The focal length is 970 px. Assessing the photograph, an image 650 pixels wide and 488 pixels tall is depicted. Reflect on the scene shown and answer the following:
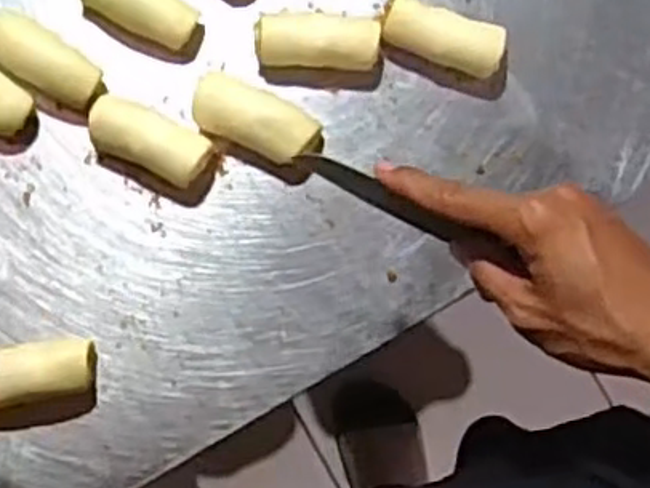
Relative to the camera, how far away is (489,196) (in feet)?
1.555

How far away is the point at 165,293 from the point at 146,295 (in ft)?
0.041

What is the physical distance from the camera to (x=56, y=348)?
23.54 inches

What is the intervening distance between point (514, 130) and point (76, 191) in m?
0.293

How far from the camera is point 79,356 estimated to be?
59.8 centimetres

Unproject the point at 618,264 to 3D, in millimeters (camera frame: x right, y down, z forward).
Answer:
(140, 9, 460)

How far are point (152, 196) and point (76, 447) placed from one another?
16.4 centimetres

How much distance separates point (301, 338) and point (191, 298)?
0.247 feet

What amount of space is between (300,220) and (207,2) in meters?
0.164

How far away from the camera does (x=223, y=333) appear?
24.32 inches

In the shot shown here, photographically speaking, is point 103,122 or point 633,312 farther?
point 103,122

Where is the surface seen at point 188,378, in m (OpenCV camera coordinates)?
(-0.086, 0.083, 0.614)

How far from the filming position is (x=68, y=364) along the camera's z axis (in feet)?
1.961

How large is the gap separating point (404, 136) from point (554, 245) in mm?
197

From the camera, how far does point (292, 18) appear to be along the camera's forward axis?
0.616 meters

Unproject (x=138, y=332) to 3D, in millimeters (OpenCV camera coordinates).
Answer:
(-118, 55, 621)

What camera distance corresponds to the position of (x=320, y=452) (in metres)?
1.411

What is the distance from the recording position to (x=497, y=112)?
2.105 feet

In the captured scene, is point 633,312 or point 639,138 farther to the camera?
point 639,138

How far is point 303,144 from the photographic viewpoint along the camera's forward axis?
60.6 cm
